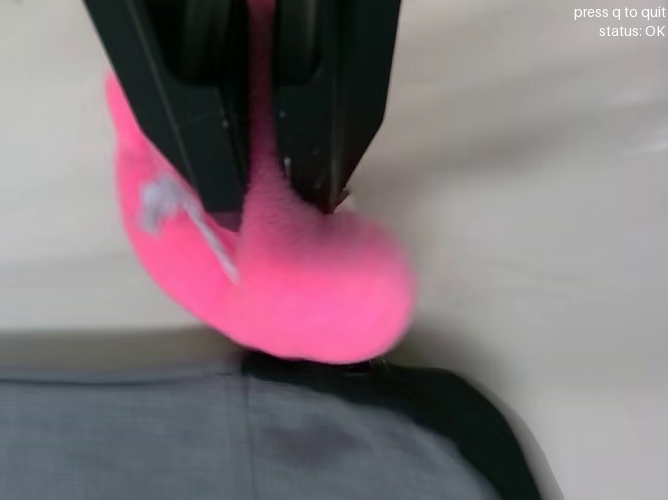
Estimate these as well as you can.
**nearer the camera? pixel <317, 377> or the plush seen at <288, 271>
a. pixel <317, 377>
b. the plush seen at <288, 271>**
b

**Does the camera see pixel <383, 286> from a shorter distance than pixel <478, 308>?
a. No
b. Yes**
b

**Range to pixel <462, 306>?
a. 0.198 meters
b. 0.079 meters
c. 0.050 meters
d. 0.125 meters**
d

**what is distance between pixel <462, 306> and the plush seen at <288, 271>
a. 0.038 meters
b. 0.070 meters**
b

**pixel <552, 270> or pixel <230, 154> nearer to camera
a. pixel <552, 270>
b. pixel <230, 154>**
b

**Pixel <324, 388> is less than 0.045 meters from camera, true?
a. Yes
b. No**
b

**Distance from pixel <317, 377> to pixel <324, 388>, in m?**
0.004 meters

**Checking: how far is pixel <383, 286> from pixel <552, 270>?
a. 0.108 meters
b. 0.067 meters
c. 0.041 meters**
b

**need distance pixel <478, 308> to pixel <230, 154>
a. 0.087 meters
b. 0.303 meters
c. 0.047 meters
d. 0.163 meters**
a

